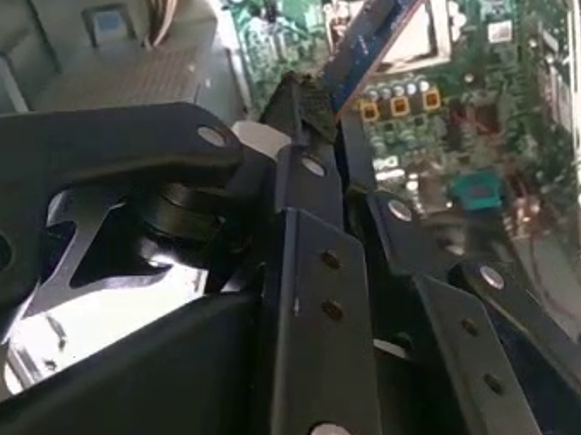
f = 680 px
Question: Please give distance of point 91,41 from point 156,382. Answer in inches. Number only.
Answer: 13.6

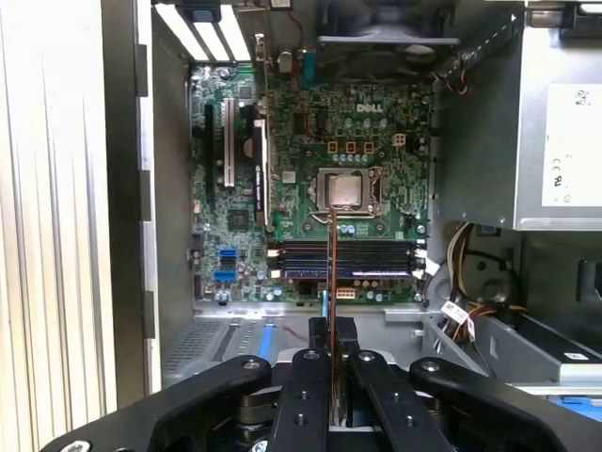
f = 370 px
Question: Please give distance of point 266,153 from point 344,269. Answer in inches. Number only.
Answer: 5.7

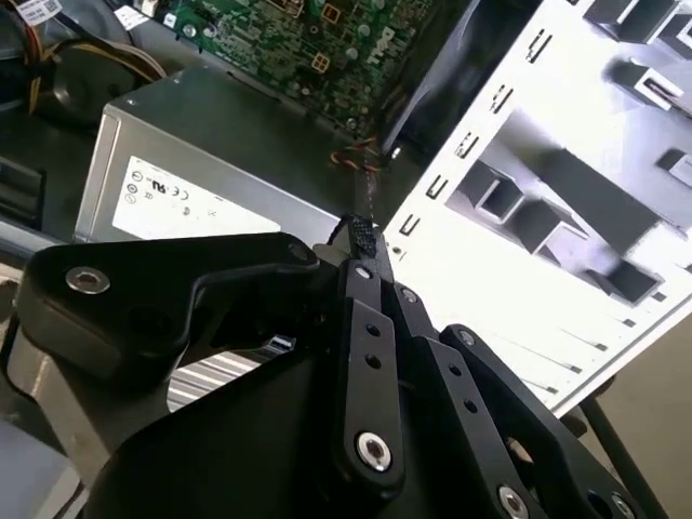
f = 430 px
Question: Please give distance of point 670,136 from point 120,187. Answer in inches. Number only.
Answer: 15.9

